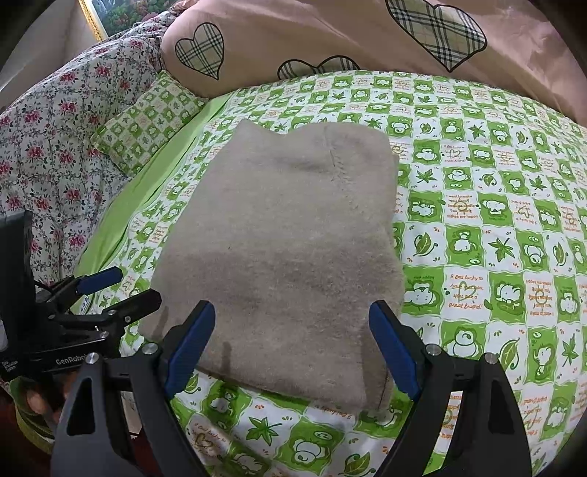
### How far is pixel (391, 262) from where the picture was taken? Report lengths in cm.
about 13.4 cm

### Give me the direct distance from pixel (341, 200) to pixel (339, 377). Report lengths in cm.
about 12.9 cm

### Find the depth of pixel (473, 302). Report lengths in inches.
about 5.1 in

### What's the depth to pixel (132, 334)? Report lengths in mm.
about 222 mm

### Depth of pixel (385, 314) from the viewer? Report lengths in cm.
about 9.8 cm

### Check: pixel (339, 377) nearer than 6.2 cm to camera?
no

